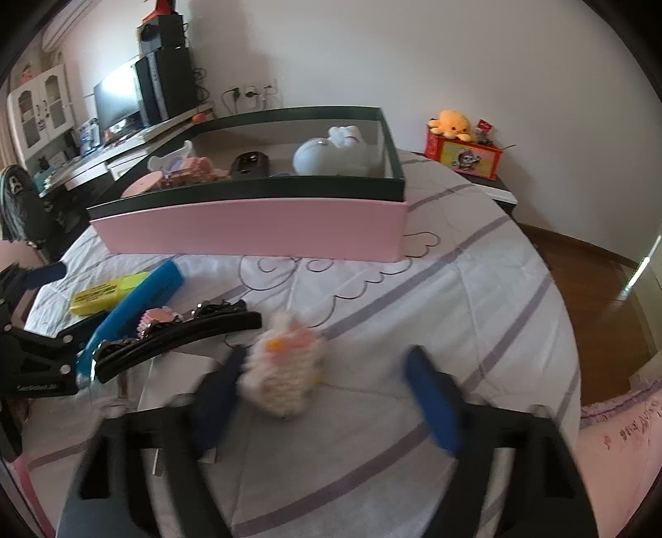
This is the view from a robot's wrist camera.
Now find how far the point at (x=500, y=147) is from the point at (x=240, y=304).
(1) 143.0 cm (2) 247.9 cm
1
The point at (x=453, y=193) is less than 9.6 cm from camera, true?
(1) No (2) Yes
1
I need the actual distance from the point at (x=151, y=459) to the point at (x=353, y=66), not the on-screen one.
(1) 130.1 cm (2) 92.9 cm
1
